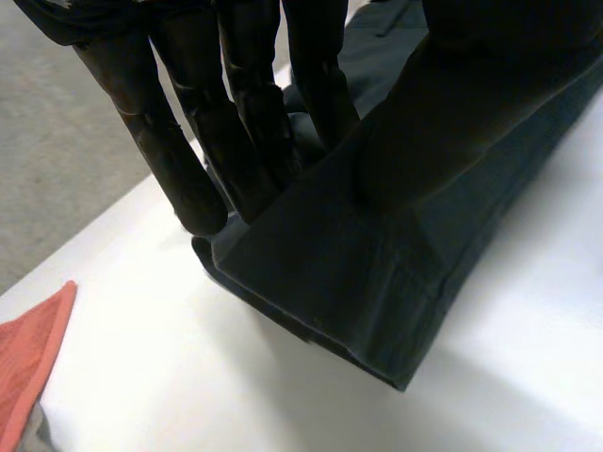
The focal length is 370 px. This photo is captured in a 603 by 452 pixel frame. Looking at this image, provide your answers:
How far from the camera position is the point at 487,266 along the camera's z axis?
0.641 feet

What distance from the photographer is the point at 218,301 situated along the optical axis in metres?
0.284

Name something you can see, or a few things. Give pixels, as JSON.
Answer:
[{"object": "cloth", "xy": [378, 273]}]

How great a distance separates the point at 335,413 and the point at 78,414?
7.98 inches

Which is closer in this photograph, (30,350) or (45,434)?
(45,434)

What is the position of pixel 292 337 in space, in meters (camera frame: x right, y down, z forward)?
(-0.006, 0.066, 0.224)

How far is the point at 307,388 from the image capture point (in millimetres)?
193

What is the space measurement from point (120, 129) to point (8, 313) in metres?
0.325

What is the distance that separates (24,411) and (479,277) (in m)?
0.343

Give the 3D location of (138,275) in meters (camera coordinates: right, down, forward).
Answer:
(-0.169, 0.048, 0.382)

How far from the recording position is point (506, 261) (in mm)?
193

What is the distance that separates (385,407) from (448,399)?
0.028 metres

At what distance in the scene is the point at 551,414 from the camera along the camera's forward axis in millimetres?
138

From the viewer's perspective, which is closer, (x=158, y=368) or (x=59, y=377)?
(x=158, y=368)

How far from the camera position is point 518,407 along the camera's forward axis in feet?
0.474

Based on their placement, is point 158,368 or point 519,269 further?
point 158,368

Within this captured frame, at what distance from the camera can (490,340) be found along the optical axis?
0.550 feet

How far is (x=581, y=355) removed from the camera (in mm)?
147
